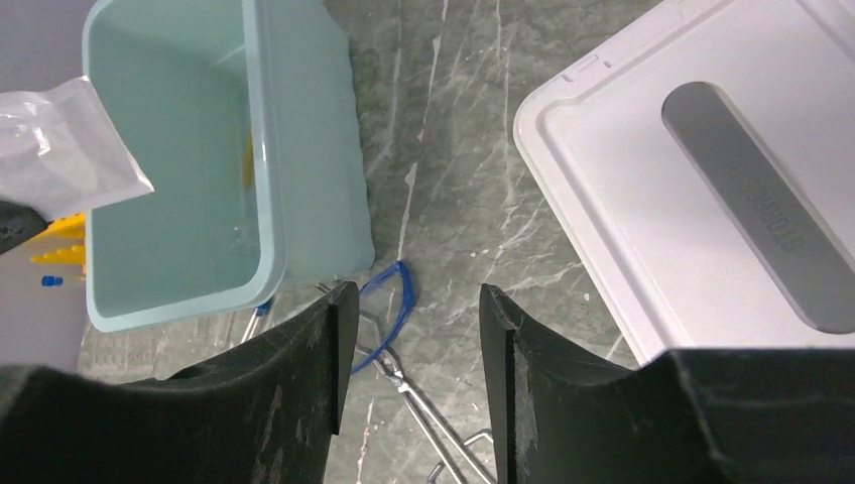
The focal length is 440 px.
Input: The thin blue tubing at pixel 396,269 - right of the hand or not?
Output: No
Input: What's the spacing between the jaw tips and the teal bin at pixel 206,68? No need to be exact.
Output: Approximately 443 mm
Input: Check the distance from my fingertips to the plastic bag at pixel 70,168. No need to be exact.
Output: Approximately 176 mm
Input: From where this photo was taken, how far away is the thin blue tubing at pixel 396,269? No need to be exact.
Output: Approximately 384 mm
